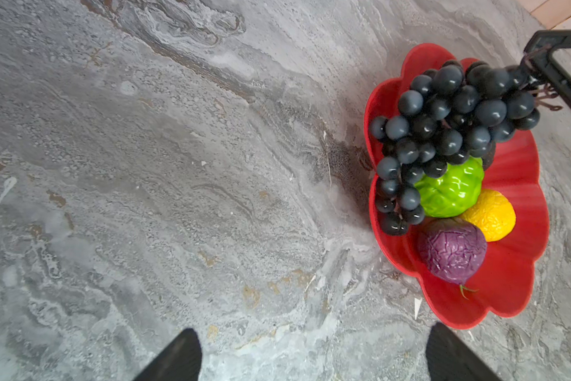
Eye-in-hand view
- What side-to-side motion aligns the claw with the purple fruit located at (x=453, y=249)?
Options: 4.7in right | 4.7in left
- 4.7in right
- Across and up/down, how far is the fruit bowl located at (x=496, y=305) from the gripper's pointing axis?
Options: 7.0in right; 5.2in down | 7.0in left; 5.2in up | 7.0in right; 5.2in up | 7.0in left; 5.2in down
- 7.0in right; 5.2in down
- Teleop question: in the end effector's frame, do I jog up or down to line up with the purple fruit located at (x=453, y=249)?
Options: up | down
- down
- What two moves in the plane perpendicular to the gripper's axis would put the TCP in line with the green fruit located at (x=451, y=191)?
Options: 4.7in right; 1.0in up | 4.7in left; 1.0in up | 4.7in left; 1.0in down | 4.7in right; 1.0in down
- 4.7in right; 1.0in down
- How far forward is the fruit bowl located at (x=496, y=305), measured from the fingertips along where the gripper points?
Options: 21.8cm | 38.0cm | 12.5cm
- 12.5cm
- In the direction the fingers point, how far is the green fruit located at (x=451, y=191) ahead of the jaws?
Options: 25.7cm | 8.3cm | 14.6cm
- 14.6cm
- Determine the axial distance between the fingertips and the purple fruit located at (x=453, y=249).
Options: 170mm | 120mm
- 120mm
